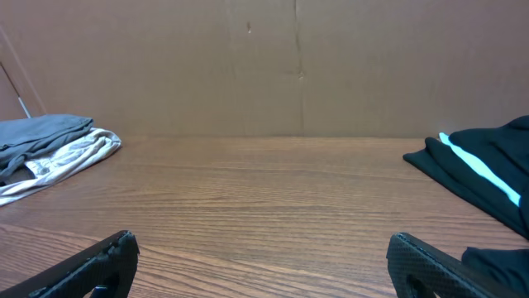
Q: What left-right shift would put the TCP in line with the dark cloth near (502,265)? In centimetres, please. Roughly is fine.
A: right 24 cm
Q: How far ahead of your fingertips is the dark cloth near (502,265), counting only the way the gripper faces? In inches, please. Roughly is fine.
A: approximately 5 in
